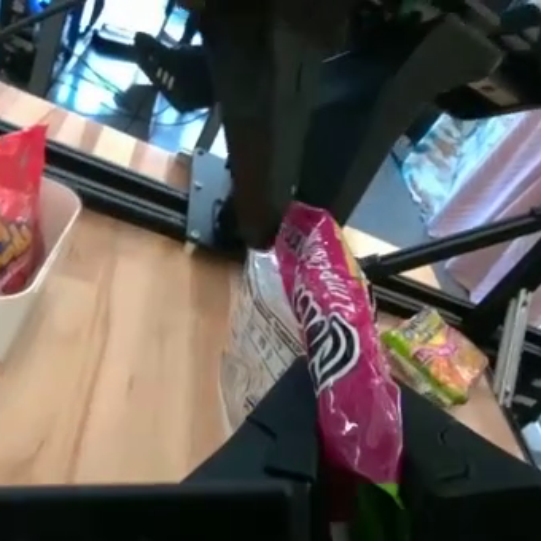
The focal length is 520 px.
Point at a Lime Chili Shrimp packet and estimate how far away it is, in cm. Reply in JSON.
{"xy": [322, 277], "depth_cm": 10.2}
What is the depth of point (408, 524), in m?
0.07
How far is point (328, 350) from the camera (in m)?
0.09
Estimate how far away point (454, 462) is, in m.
0.06
